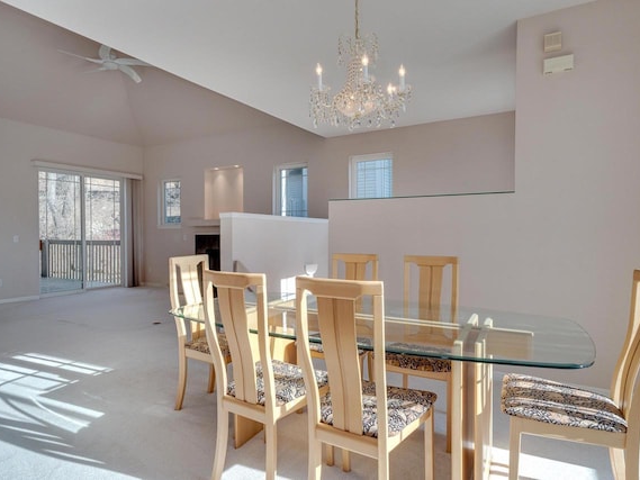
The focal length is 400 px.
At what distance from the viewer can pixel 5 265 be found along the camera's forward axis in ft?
19.7

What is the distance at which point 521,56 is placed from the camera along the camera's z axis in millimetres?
2853

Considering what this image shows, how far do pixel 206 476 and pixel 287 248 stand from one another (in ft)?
12.7

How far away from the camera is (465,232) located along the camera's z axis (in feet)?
10.1

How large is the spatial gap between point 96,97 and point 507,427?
7156 mm

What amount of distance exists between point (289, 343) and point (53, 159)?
6.30 meters

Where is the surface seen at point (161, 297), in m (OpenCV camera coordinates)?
(-2.66, 0.96, 6.56)

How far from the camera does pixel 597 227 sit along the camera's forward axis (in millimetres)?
2683

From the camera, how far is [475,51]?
10.7 feet

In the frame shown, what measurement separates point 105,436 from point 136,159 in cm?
692

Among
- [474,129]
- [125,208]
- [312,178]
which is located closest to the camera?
[474,129]

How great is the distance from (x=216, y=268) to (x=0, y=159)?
12.0 feet

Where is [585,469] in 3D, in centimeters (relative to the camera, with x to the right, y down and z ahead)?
(123, 107, 188)

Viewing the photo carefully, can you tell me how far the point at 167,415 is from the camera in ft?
7.78

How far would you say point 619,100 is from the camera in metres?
2.61

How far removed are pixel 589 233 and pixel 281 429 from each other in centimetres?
236

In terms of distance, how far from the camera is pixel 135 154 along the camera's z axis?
26.0ft

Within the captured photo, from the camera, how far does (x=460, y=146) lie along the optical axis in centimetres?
523

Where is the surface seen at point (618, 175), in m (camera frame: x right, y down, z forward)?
(1.93, -0.42, 2.63)

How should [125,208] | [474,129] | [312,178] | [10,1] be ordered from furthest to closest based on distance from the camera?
[125,208] > [312,178] > [474,129] > [10,1]

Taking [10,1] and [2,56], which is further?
[2,56]

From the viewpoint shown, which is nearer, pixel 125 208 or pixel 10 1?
pixel 10 1

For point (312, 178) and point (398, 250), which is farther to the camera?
point (312, 178)
